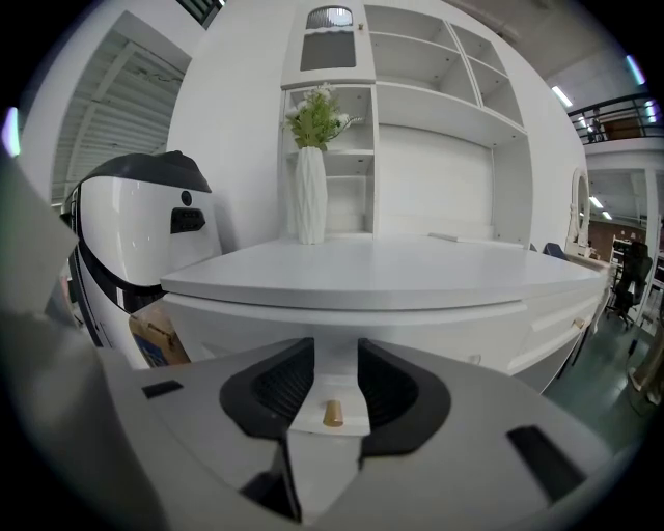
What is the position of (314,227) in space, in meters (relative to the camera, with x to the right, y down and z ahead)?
(-0.047, -0.075, 0.321)

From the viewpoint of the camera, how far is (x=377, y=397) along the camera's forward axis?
0.252ft

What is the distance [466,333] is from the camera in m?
0.101

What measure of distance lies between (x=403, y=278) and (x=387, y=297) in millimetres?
32

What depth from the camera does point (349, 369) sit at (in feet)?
0.375

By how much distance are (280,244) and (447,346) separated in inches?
13.41

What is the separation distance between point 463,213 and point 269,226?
3.096ft

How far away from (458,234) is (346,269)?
76.7 centimetres

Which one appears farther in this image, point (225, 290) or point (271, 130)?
point (271, 130)

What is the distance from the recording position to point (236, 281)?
121 millimetres

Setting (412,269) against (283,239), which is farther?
(283,239)

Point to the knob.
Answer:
(333,415)

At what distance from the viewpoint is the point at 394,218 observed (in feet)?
2.141

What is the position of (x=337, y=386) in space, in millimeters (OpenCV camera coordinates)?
(0, 111, 121)

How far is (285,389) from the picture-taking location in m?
0.065

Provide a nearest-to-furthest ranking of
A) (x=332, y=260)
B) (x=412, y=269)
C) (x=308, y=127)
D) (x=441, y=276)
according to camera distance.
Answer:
(x=441, y=276) → (x=412, y=269) → (x=332, y=260) → (x=308, y=127)

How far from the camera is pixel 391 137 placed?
1.867 feet

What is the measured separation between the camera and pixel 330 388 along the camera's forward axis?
0.403 ft
